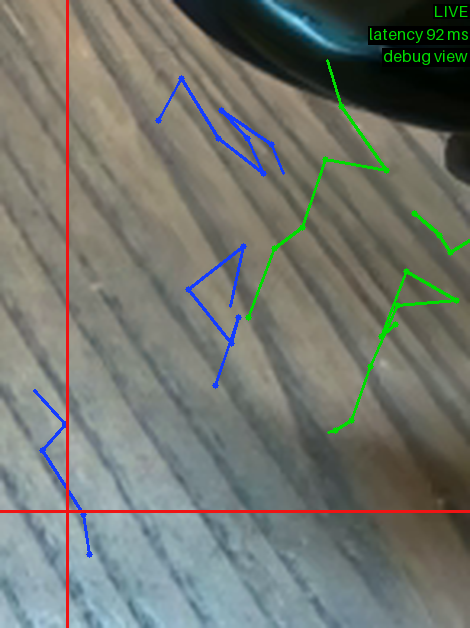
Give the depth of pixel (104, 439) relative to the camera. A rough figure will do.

I'd say 17 cm.

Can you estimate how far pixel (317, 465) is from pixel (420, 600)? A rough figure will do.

Approximately 2 cm.

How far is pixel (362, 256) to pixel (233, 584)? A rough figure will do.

My estimate is 6 cm.

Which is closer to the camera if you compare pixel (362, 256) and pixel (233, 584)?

Pixel (233, 584).

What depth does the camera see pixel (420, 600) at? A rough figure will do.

15 cm or so.

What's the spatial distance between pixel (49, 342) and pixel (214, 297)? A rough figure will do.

Close to 3 cm.

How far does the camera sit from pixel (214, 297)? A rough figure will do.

About 18 cm.

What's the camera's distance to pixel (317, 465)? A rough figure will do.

16 cm or so.

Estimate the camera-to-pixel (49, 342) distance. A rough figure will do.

Estimated at 17 cm.

